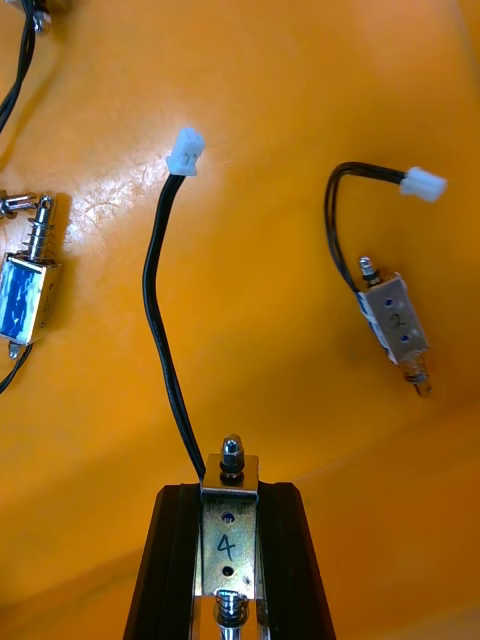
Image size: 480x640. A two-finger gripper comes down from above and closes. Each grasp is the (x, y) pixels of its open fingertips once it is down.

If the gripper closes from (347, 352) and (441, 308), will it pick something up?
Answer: Yes

